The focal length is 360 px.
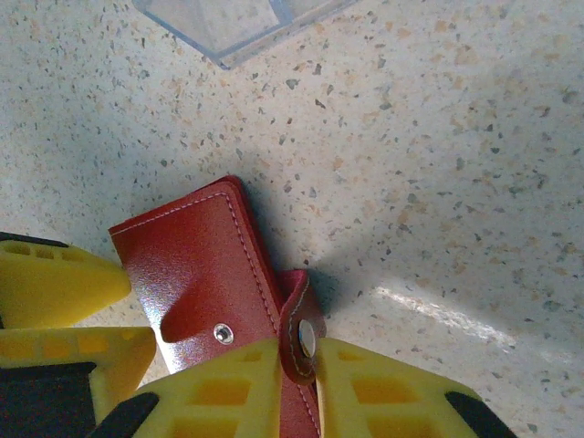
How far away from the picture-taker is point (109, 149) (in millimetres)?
171

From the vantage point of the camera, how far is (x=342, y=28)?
0.336 feet

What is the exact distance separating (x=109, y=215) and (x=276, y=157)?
0.110m

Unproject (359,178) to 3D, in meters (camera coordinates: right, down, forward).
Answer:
(0.020, -0.014, 0.112)

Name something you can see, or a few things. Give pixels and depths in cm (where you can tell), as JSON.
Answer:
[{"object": "tabletop", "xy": [438, 137], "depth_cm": 9.7}, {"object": "clear plastic box", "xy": [237, 23]}]

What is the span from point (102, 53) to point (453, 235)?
0.162 metres

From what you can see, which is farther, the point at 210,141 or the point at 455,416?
the point at 210,141

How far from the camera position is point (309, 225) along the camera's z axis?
125 millimetres

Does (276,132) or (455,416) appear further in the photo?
(276,132)

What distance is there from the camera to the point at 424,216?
0.104m

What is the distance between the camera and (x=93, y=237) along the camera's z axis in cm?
19.9

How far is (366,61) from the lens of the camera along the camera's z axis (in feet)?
0.333

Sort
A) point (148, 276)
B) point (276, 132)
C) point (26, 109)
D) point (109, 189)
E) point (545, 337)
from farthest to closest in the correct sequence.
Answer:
point (26, 109), point (109, 189), point (148, 276), point (276, 132), point (545, 337)

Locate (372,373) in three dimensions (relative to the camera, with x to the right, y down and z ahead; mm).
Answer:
(16, 30, 71)

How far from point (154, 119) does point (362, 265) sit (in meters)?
0.105

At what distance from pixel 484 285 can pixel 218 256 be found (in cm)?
8.5

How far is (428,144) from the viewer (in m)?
0.099

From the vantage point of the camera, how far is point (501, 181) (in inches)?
3.63
